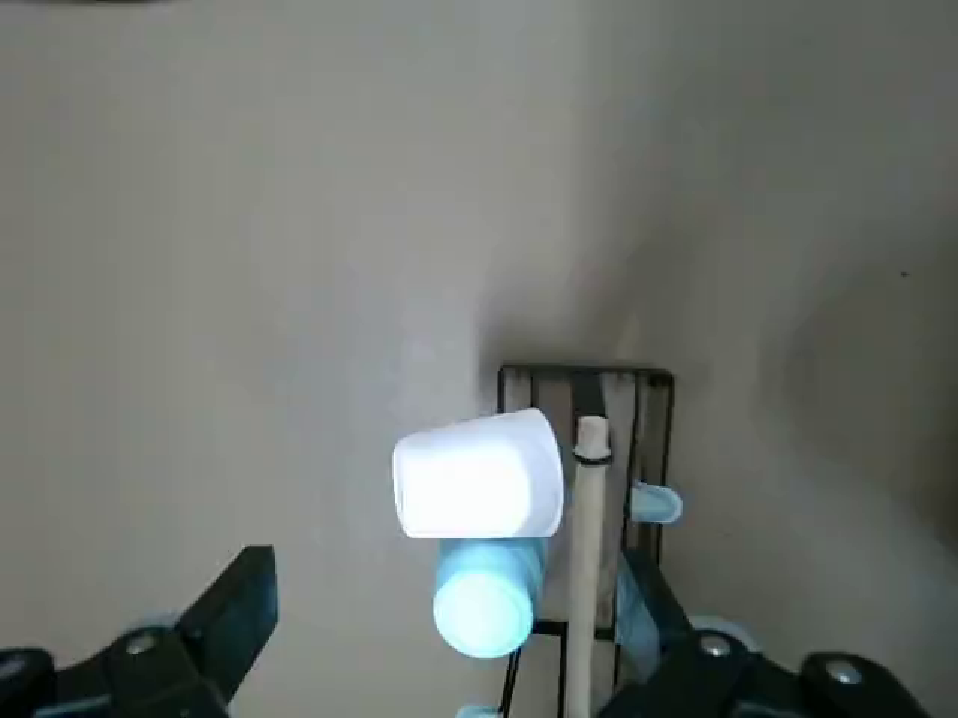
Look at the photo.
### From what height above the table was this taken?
The camera is at 44.6 cm.

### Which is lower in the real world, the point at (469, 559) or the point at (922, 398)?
The point at (922, 398) is lower.

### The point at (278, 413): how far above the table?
Its height is 0.0 cm.

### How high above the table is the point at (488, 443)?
It's 14.9 cm up.

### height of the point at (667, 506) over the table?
It's 16.3 cm up.

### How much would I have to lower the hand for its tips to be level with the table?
I'd estimate 30.5 cm.

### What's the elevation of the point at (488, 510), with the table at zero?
It's 15.9 cm up.

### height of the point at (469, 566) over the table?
Its height is 15.5 cm.

